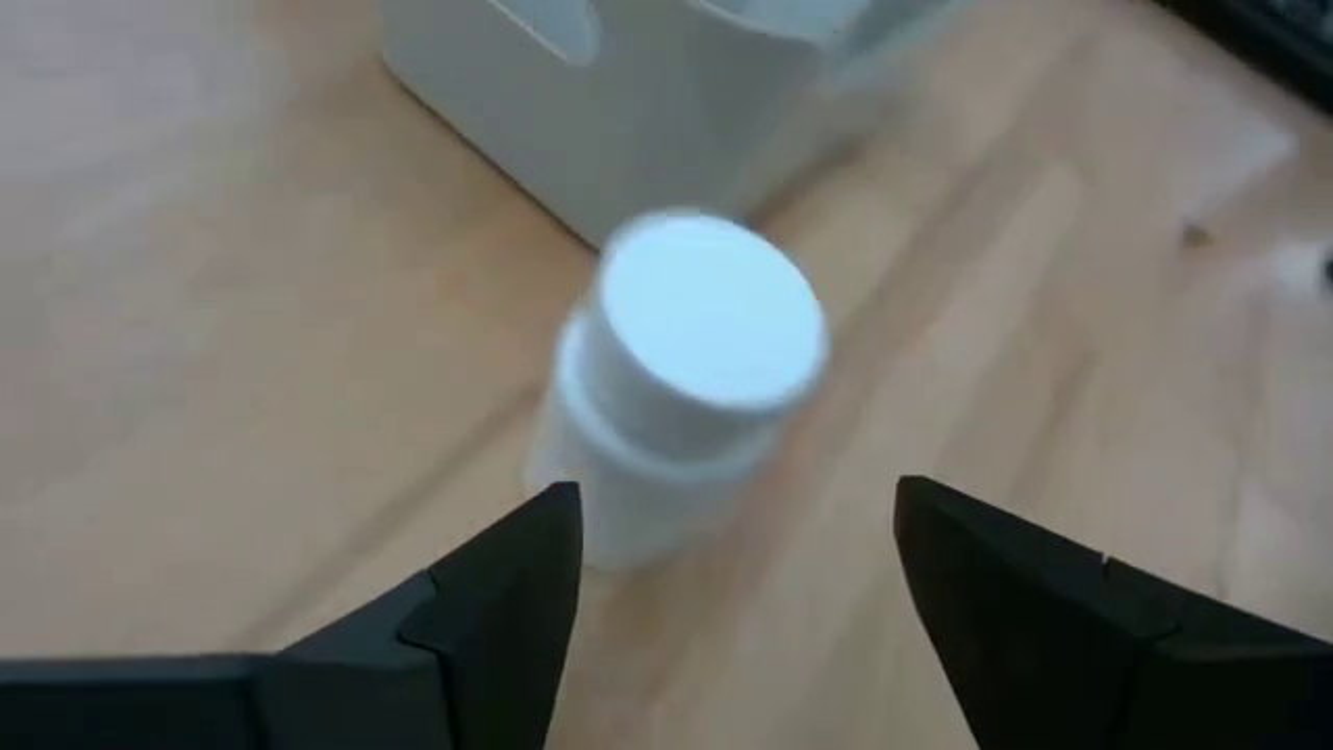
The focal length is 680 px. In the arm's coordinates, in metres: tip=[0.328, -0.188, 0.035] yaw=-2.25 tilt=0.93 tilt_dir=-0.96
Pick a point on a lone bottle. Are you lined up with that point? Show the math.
Lone bottle: pixel (688, 376)
Going straight down, the gripper lands at: (702, 525)
Error right in the image: about -0.016 m
Error up in the image: about 0.006 m
Image right, in the arm's axes = (cos(yaw), sin(yaw)) = (cos(-2.25), sin(-2.25)) = (-0.628, -0.778)
Image up, in the arm's axes = (-sin(yaw), cos(yaw)) = (0.778, -0.628)
Move = error right * image right + error up * image up = -0.016 * (-0.628, -0.778) + 0.006 * (0.778, -0.628) = (0.015, 0.009) m
Target = tip + move = (0.328, -0.188) + (0.015, 0.009) = (0.343, -0.179) m
Distance to move = sqrt(0.015^2 + 0.009^2) = 0.017 m
Lined up (within 0.02 m)? 0.017 < 0.02, so yes
